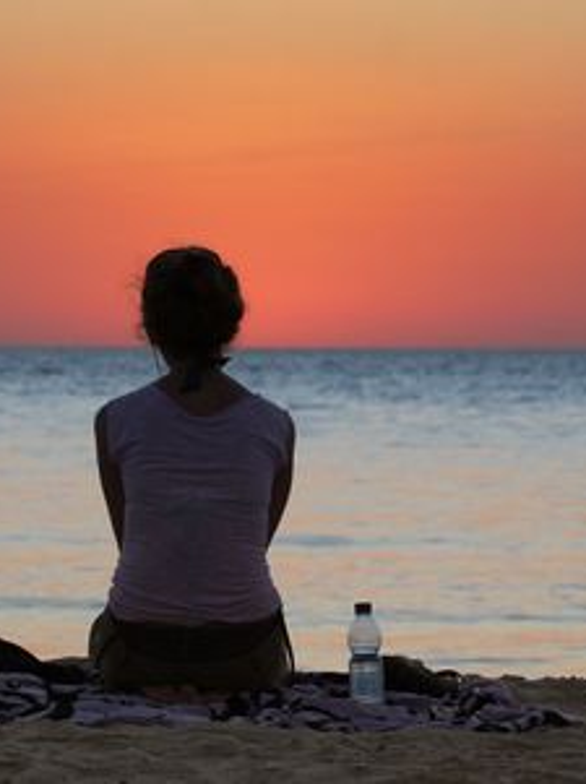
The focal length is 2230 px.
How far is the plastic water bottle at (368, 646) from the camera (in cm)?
732.0
